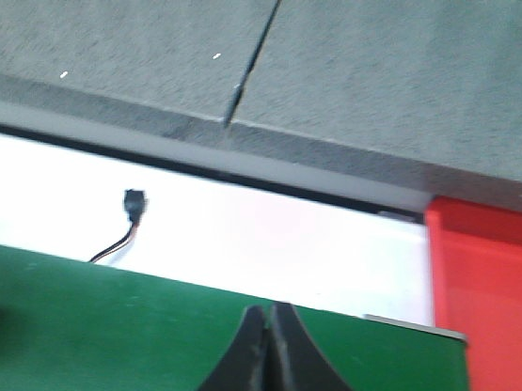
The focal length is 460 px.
The gripper's remaining advance to be level with the red tray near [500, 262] is 13.3 in.
Seen from the wrist camera, the red tray is offset from the fingertips by 9.3 in right.
